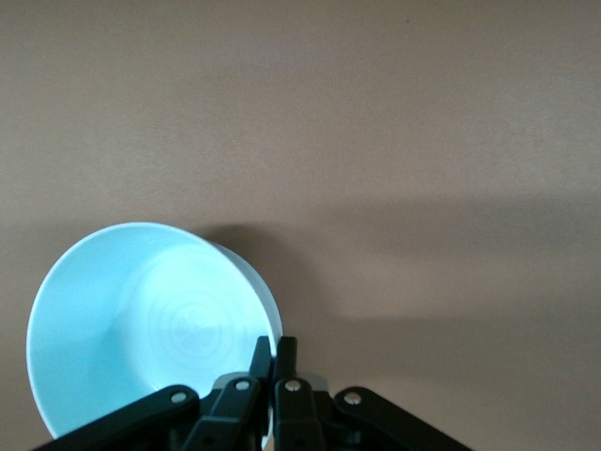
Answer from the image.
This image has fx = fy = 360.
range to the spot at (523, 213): 7.4 inches
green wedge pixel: green wedge not visible
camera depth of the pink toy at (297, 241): not in view
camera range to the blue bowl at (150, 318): 8.0 inches
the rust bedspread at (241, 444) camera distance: no rust bedspread in view
